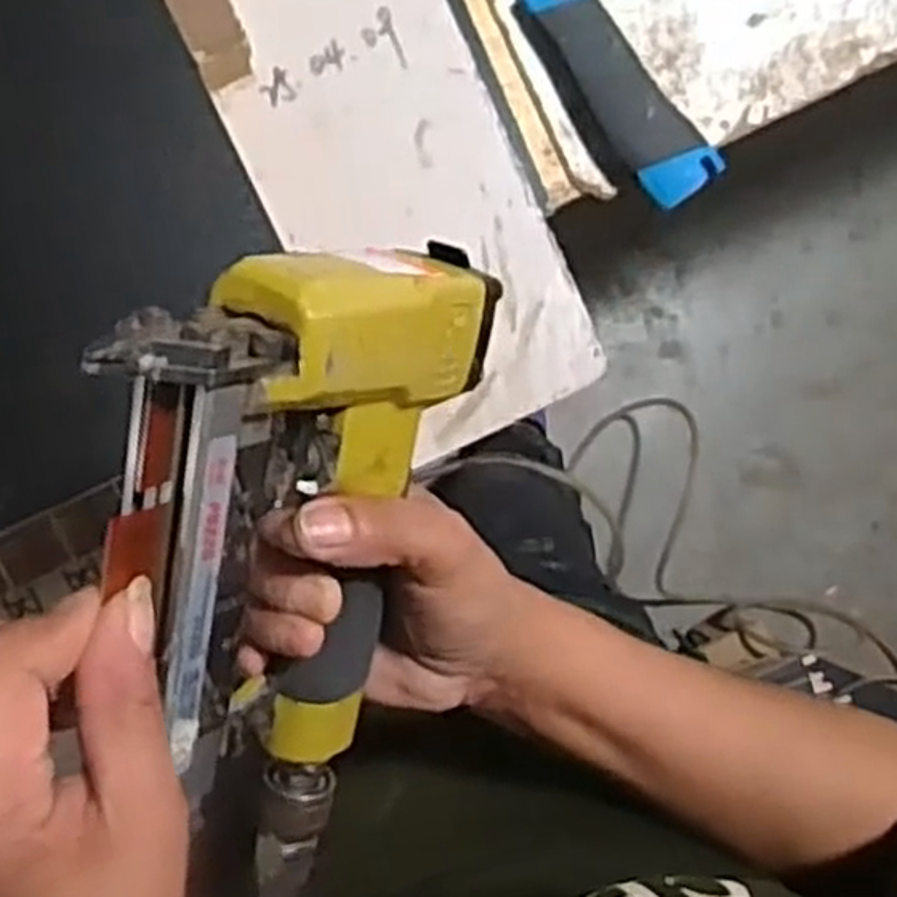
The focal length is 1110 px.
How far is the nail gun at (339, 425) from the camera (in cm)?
35.1
